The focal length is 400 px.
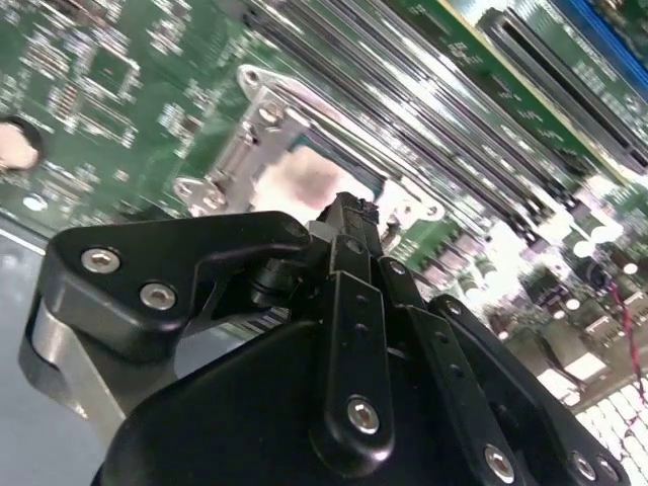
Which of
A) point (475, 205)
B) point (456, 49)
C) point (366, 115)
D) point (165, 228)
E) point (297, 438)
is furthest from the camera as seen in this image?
point (475, 205)

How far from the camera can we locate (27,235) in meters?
0.18

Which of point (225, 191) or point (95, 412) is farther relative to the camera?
point (225, 191)

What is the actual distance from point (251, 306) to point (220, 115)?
0.09 metres

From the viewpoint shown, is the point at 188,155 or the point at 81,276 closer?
the point at 81,276

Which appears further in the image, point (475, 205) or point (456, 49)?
point (475, 205)

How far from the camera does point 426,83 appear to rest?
15.0 centimetres

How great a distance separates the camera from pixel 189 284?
2.95 inches

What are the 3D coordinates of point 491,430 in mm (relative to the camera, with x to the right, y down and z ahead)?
(31, 34, 72)

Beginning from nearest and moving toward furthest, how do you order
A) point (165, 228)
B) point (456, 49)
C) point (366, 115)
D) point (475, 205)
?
point (165, 228) < point (456, 49) < point (366, 115) < point (475, 205)

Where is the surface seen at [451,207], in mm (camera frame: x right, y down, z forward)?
(57, -15, 178)

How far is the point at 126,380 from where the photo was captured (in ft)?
0.21

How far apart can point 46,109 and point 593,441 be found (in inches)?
8.16

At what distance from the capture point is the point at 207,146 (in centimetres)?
16.5

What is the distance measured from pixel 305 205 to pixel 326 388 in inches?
4.43

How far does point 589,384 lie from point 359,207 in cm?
15.0

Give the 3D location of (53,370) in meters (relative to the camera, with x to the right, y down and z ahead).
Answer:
(-0.049, 0.024, 0.073)

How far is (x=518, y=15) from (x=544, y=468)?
0.461 ft

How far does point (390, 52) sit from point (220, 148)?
0.08m

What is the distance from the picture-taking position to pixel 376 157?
0.542 feet

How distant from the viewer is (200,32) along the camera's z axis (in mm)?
144

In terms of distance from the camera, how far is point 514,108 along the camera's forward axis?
144 mm

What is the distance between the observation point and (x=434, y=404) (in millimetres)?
77
